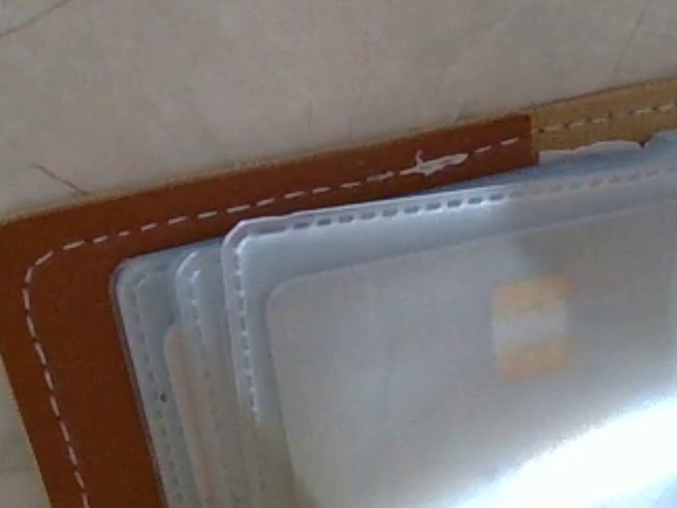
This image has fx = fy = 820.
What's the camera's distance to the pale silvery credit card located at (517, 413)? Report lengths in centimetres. From the lens, the pale silvery credit card located at (517, 413) is about 8.8 cm away.
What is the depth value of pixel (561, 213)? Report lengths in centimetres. From the viewpoint of this photo, pixel (561, 213) is 8.3 cm away.
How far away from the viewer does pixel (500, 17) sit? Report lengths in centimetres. From the lens, pixel (500, 17) is about 8.7 cm away.
